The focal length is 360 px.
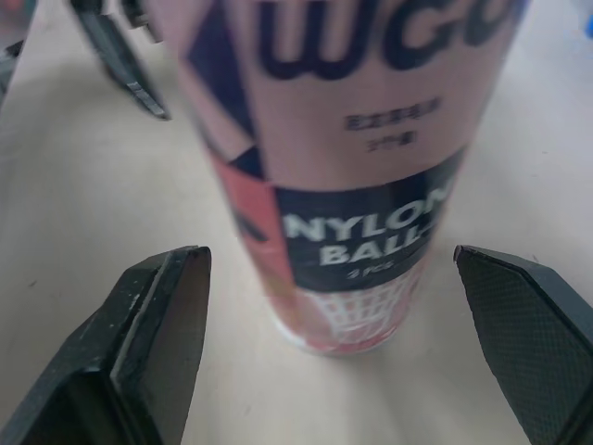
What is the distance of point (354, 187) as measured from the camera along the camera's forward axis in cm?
6.4

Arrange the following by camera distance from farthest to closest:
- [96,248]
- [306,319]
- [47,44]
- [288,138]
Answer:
[47,44] > [96,248] > [306,319] > [288,138]

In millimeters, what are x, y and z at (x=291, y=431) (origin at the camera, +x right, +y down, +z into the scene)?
(-2, 62, 107)

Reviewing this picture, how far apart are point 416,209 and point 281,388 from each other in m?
0.075

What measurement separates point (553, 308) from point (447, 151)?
3.4cm

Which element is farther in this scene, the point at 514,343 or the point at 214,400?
the point at 214,400

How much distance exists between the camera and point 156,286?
6.9cm

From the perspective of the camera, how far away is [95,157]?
0.635ft

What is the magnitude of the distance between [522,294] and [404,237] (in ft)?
0.084

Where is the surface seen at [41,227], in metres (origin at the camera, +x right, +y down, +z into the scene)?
(-0.120, 0.002, 0.167)

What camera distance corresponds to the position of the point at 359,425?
0.107 meters

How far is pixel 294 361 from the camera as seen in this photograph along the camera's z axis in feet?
0.392

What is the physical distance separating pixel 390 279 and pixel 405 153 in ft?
0.131

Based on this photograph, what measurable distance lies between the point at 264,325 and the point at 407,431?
0.181ft

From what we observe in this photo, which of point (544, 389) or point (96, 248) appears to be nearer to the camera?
point (544, 389)

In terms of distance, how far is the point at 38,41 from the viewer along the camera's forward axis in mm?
294

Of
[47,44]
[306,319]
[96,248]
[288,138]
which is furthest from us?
[47,44]

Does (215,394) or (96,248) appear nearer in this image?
(215,394)

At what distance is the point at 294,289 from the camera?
9.4 centimetres

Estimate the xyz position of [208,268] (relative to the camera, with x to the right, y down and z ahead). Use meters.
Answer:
(-0.022, 0.011, 0.090)

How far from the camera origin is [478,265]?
3.46 inches

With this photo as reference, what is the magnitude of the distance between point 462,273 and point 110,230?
0.144 metres

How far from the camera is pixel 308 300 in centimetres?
9.7
